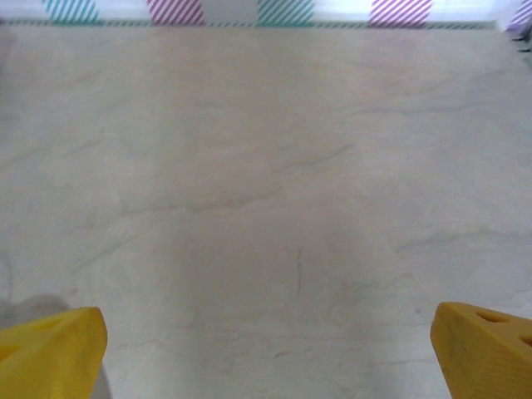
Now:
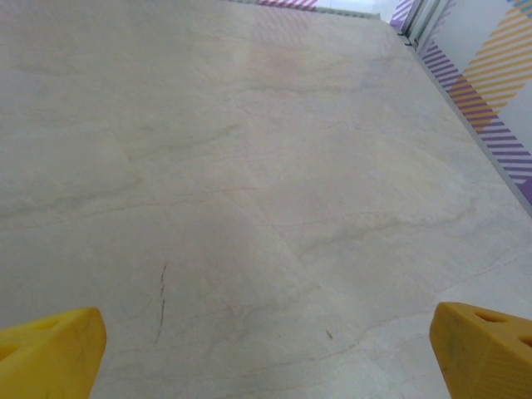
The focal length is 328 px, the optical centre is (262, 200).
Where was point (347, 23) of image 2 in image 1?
[457, 38]
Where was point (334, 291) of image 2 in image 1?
[424, 280]
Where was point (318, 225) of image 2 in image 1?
[415, 229]
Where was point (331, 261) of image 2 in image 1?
[423, 257]
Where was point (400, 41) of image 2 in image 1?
[514, 51]
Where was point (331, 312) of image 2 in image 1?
[420, 295]
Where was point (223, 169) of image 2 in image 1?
[340, 181]
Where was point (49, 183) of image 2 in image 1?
[223, 188]
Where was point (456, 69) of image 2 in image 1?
out of view
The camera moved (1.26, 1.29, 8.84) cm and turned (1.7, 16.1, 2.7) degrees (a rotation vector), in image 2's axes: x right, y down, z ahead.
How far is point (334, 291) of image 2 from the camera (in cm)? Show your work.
In image 1: (424, 280)
Lens distortion: small
With the camera's turn undone = (424, 280) rotated by (-1.7, -16.1, -2.7) degrees = (325, 278)
Parallax in y = 278 − 291 = -13 px
Pixels from centre = 278 − 200 = 78 px
Depth = (focal length × move down − pixels from centre × move ahead) / parallax = (328 × 1.29 − 78 × 8.84) / (-13) = (423.12 − 689.52) / (-13) = -266.4 / (-13) = 20.5 cm
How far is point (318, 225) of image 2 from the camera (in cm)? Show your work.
In image 1: (415, 229)
Lens distortion: small
With the camera's turn undone = (415, 229) rotated by (-1.7, -16.1, -2.7) degrees = (315, 231)
Parallax in y = 231 − 225 = 6 px, too small to triangulate
Estimated depth ≈ 23.0 cm
